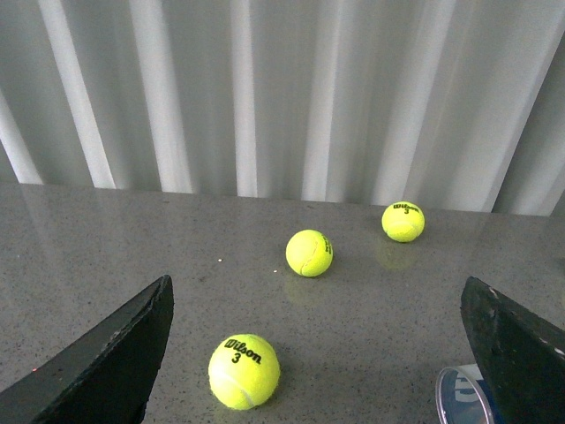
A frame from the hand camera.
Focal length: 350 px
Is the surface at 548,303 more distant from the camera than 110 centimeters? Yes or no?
no
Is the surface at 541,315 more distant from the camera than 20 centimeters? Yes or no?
yes
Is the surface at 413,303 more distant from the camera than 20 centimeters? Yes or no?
yes
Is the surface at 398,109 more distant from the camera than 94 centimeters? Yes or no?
no
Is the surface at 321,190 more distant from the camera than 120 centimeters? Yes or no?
no
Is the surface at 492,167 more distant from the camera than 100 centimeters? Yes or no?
no
